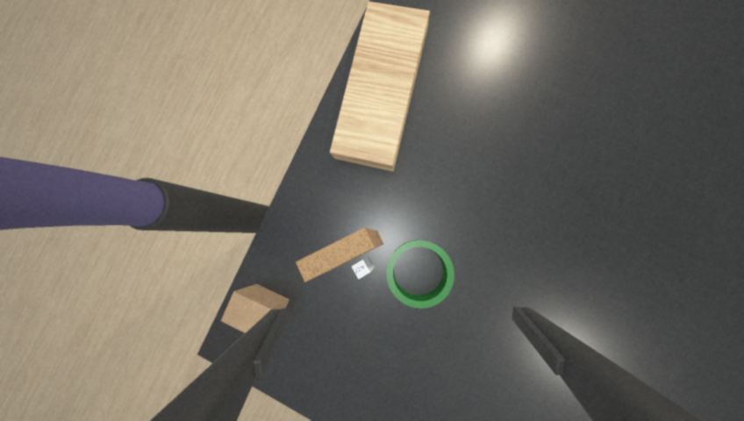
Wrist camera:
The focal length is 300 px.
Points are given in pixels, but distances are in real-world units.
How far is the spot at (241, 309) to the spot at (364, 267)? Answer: ~184 mm
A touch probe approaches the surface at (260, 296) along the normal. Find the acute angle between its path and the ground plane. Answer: ~0°
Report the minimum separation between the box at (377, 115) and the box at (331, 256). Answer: ~100 mm
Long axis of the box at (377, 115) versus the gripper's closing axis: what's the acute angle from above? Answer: ~76°
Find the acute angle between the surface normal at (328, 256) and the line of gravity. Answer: ~0°
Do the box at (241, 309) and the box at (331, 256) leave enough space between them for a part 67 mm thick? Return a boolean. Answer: true
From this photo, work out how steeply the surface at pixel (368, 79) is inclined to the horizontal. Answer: ~0°
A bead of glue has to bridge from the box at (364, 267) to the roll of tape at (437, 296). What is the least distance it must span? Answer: ~21 mm
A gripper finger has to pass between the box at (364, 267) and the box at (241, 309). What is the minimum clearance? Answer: ~128 mm
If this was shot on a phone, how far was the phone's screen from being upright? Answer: ~82°
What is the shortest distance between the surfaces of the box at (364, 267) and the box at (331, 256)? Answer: ~6 mm
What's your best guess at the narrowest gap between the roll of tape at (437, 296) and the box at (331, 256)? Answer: ~20 mm
